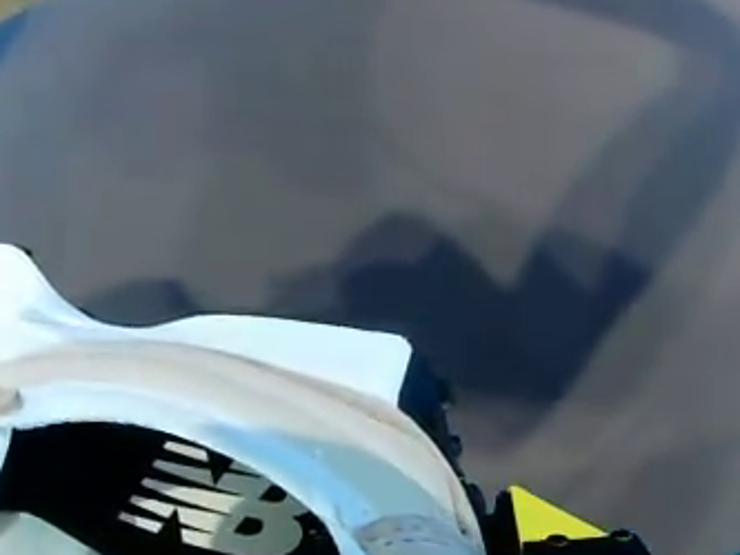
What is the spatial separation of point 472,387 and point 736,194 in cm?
30.3

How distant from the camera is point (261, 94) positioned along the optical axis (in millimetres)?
343

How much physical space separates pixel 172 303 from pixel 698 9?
568 mm

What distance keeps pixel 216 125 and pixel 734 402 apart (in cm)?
49.6

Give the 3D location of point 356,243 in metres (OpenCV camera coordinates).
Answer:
(-0.010, -0.024, 0.331)

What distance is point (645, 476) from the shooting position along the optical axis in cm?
30.9

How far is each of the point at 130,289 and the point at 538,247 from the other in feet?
1.025

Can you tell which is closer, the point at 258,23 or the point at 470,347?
the point at 470,347

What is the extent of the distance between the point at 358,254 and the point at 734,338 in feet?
1.078

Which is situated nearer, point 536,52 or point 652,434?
point 652,434

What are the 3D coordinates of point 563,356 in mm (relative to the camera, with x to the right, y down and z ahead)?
(141, 58, 320)

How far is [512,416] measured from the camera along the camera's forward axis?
317 millimetres

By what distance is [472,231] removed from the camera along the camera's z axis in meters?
0.330

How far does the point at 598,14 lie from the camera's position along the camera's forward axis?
1.133ft

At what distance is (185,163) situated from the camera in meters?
0.340

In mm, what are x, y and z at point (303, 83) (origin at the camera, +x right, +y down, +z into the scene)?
(-57, -150, 343)

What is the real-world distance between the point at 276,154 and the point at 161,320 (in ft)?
0.488

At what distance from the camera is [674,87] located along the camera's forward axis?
33.8 centimetres

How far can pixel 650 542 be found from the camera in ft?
0.993

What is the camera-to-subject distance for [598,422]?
0.315m

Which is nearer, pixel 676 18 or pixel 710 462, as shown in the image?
pixel 710 462
